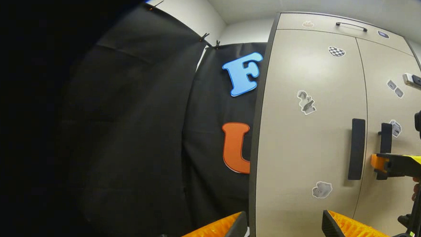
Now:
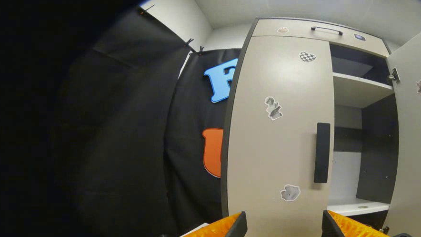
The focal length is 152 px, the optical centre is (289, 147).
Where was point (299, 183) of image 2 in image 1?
[332, 180]
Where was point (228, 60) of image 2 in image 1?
[246, 54]
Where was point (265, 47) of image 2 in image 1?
[292, 40]
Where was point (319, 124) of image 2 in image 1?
[354, 120]
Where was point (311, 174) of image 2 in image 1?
[345, 171]
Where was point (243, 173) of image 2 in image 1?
[273, 169]
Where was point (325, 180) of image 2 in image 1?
[358, 177]
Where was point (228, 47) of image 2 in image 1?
[245, 41]
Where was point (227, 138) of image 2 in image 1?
[257, 132]
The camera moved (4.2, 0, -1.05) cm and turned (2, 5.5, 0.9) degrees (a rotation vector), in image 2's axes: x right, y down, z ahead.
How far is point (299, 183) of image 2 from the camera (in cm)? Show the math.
In image 1: (332, 180)
Lens distortion: too large to triangulate
Depth by eye ~ 34.4 cm
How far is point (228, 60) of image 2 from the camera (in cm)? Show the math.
In image 1: (246, 54)
Lens distortion: too large to triangulate
Depth by eye ~ 77.3 cm
